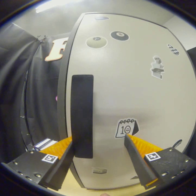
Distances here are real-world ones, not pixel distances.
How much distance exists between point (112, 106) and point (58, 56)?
2.362 ft

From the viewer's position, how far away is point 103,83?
14.5 cm

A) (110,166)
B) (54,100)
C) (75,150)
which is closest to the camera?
(75,150)

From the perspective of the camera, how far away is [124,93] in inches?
5.58

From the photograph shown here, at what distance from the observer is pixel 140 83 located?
14.2 cm

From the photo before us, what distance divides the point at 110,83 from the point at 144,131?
11.6 centimetres

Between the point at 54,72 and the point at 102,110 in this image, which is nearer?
the point at 102,110

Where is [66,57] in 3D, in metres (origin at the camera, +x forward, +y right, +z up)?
(0.154, -0.064, 0.093)

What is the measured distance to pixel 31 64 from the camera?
610 millimetres

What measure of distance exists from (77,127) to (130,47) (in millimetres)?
193

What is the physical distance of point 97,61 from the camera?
0.148 meters

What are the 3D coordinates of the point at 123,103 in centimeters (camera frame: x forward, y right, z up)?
(14.1, 4.2, -1.0)

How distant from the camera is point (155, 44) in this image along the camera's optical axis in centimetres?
14.5

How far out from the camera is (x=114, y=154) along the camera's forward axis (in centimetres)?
13.7

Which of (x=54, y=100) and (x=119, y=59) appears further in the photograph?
(x=54, y=100)

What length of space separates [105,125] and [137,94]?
0.261 feet

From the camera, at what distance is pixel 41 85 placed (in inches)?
24.40
